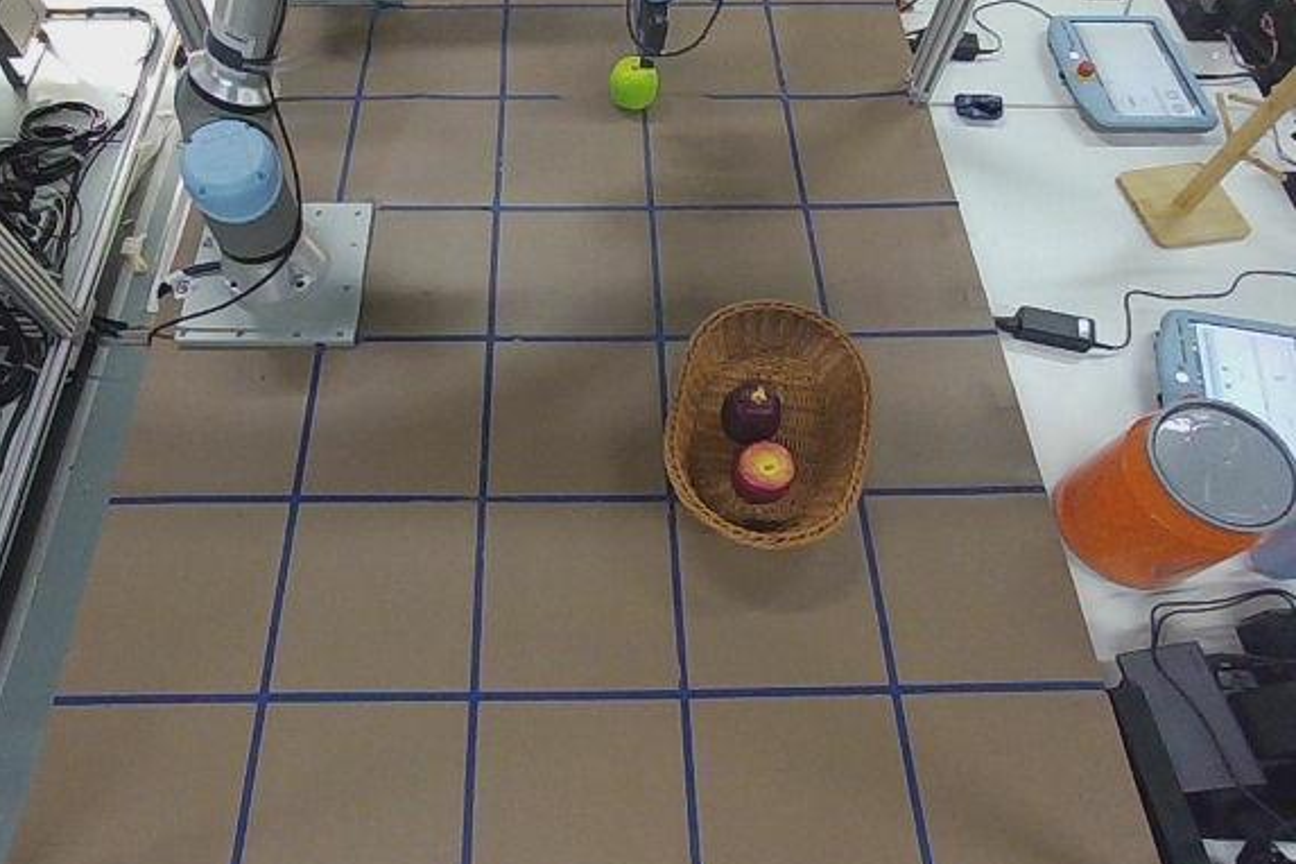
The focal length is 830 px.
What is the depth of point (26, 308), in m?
1.899
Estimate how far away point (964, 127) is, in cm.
148.7
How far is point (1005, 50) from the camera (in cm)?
158.2
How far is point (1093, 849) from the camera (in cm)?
86.5
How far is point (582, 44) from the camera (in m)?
1.492
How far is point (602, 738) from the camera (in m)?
0.924
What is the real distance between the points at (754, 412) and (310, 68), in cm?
99.5
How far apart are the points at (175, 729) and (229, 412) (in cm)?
39.5
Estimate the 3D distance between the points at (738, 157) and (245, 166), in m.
0.752
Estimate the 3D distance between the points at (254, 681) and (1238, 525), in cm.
110.2
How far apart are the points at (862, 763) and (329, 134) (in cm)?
118.9
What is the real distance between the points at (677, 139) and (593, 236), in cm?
24.7
